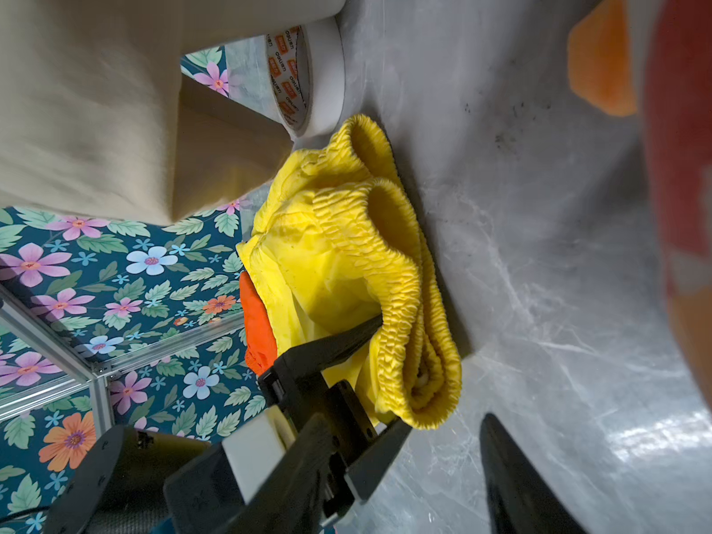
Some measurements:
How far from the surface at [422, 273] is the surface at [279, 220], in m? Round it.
About 0.10 meters
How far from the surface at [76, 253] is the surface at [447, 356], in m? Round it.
About 0.74 meters
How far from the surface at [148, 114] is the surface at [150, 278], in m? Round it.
About 0.79 meters
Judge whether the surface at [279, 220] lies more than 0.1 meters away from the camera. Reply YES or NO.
YES
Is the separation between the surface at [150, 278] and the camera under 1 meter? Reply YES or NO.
YES
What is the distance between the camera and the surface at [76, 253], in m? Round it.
About 0.64 meters
